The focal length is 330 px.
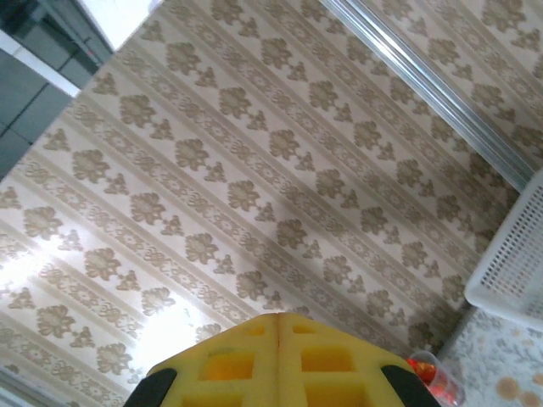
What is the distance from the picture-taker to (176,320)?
0.69 metres

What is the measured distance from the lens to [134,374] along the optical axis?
0.68m

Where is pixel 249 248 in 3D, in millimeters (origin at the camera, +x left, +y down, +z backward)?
(52, 98, -712)

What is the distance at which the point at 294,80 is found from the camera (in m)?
0.72

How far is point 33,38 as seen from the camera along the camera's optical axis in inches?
103.94

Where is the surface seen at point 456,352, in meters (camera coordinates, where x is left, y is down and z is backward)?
(-0.391, 0.319, -0.700)

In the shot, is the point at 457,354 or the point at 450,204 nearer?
the point at 457,354

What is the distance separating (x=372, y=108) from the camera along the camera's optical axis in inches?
29.58

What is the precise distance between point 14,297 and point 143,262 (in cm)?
24.4

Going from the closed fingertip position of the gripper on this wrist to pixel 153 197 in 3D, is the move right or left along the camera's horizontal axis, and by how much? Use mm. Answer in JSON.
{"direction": "left", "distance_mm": 246}

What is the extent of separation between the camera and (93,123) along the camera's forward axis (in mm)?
638

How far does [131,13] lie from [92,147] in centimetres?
252.4

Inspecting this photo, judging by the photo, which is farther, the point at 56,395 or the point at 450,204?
the point at 450,204

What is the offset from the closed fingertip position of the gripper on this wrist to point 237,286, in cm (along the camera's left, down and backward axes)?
(8.0, 14.2, -61.6)

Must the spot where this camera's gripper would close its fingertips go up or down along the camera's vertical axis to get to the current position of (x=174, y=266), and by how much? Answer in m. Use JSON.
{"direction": "down", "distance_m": 0.096}

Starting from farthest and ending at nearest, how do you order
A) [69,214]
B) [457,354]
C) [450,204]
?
[450,204] > [457,354] > [69,214]

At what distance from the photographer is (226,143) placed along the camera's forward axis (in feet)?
2.28

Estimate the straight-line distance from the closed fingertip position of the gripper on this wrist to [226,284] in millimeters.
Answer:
636

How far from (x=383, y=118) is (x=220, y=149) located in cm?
37.9

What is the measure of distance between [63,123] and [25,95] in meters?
3.21

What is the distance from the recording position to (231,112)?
0.69m

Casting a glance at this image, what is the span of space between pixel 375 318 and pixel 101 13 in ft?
8.75

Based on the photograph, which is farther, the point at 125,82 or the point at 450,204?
the point at 450,204

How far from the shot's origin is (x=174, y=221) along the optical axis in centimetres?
68.0

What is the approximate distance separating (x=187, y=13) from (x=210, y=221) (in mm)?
427

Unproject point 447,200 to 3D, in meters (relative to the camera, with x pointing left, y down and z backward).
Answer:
(-0.418, -0.007, -0.792)

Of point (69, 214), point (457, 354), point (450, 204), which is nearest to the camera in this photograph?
point (69, 214)
